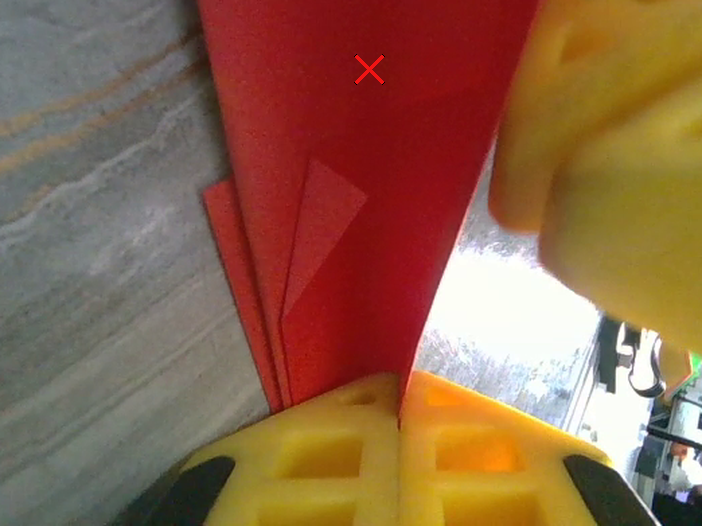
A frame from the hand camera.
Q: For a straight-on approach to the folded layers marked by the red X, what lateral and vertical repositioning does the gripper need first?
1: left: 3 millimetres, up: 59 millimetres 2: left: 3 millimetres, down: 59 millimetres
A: 1
